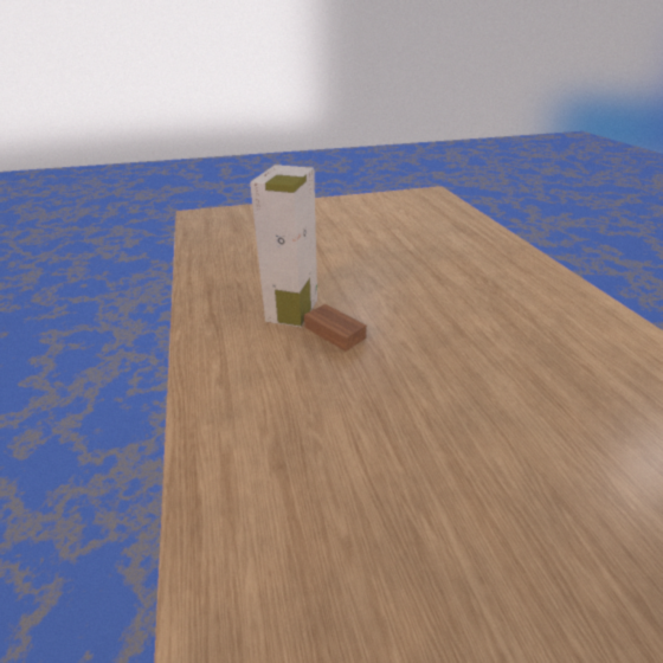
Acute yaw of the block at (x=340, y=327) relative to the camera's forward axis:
45 deg
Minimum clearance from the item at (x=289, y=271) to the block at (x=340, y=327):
0.5 cm
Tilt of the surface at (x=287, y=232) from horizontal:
90 deg
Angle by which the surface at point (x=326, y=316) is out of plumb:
90 deg
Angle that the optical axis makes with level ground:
35 deg
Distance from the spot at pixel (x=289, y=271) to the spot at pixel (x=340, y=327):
10.2 cm
